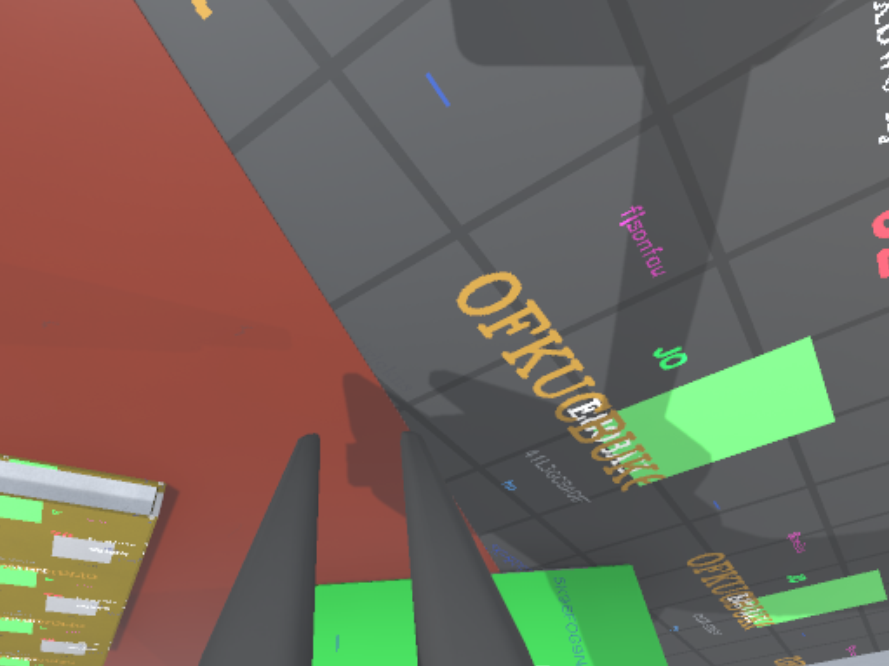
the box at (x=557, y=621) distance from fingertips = 6.4 in
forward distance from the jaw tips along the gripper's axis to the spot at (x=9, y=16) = 1.0 in
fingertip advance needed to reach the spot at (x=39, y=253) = 1.0 in
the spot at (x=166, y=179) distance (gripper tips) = 2.8 in
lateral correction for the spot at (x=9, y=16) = left
